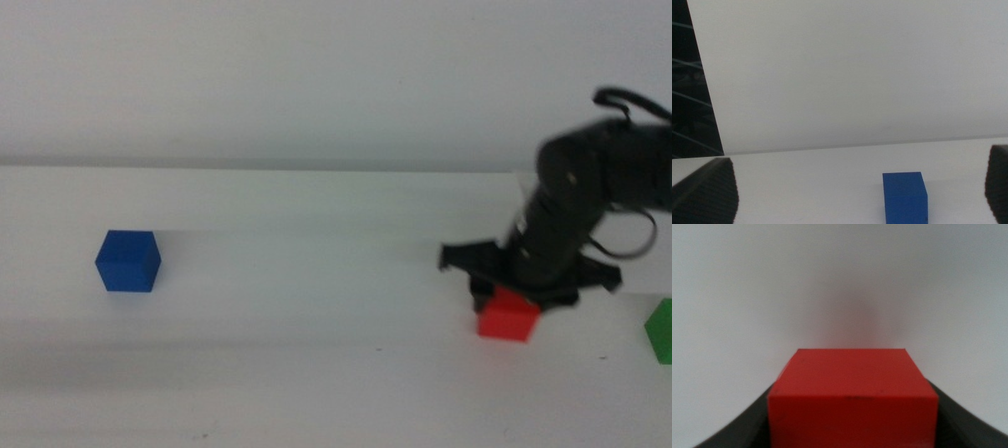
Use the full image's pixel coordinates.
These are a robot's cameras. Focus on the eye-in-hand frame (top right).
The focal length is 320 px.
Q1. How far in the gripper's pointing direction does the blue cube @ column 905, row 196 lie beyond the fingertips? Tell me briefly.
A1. Approximately 7.8 inches.

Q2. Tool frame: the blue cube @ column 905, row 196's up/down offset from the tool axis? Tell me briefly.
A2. Go 6.4 inches down.

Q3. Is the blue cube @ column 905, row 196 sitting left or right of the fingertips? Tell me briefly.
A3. Right!

